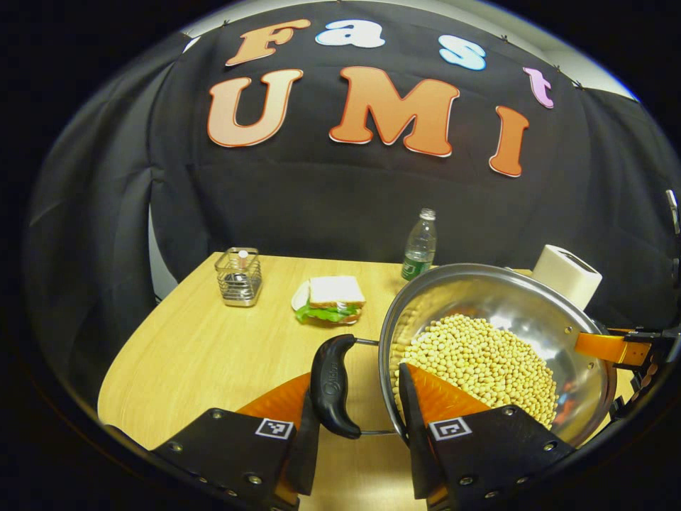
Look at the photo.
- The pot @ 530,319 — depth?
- 19.7cm.
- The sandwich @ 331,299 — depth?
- 42.0cm.
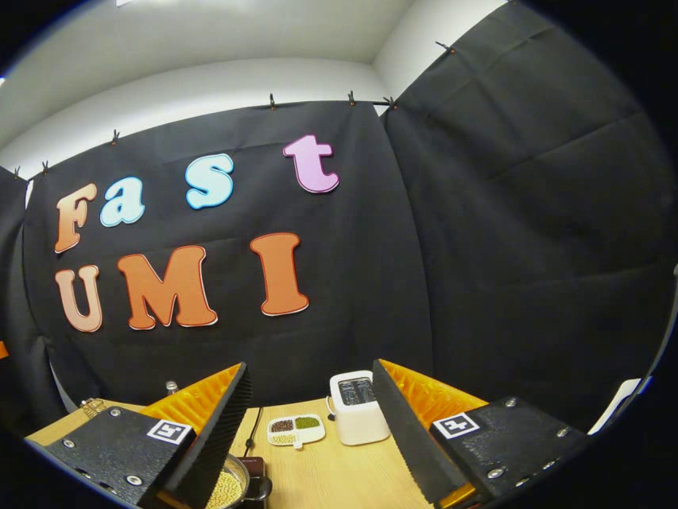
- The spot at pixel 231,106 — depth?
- 95.9cm.
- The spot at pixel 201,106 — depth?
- 102.1cm.
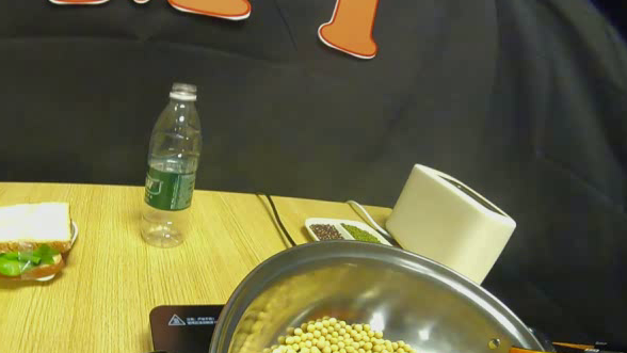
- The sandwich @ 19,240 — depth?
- 24.6cm.
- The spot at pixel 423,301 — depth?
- 26.3cm.
